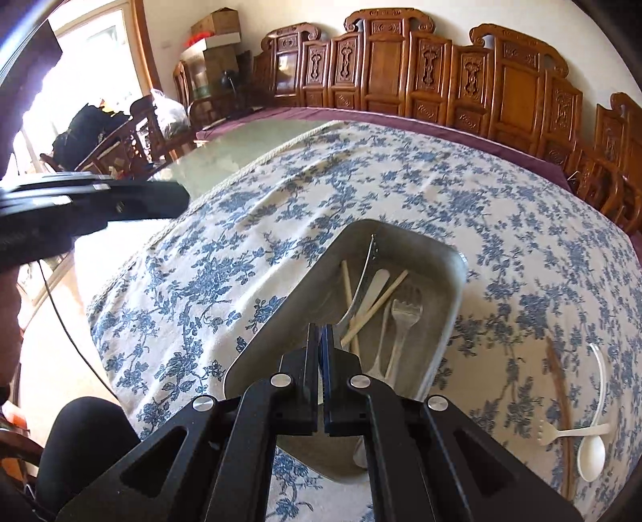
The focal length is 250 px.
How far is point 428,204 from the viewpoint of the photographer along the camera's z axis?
32.7 cm

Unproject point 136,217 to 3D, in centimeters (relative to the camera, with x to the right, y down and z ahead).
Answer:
(-8.2, -2.4, 8.7)

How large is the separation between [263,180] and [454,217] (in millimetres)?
333

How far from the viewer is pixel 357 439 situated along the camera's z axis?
156 mm

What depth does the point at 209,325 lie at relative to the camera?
0.23m

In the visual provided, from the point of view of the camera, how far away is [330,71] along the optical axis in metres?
1.12

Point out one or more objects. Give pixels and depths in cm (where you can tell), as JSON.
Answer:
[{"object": "white plastic spoon", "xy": [590, 458]}, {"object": "metal tray", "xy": [450, 297], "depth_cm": 22.0}, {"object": "metal fork", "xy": [403, 321], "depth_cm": 20.2}, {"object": "metal spoon", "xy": [363, 277], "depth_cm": 25.4}]

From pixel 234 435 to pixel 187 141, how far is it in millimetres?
1860

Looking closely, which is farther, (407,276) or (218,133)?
(218,133)

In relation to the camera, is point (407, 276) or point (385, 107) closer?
point (407, 276)

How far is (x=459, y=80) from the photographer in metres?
0.77

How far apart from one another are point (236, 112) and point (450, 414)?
1903 mm

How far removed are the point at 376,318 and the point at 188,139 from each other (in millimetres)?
1787

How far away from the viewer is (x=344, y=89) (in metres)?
1.14

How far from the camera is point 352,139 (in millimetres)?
524

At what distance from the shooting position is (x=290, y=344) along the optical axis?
0.21 metres

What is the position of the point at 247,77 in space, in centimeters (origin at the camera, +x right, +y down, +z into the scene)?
(-56.6, -151.8, 143.6)
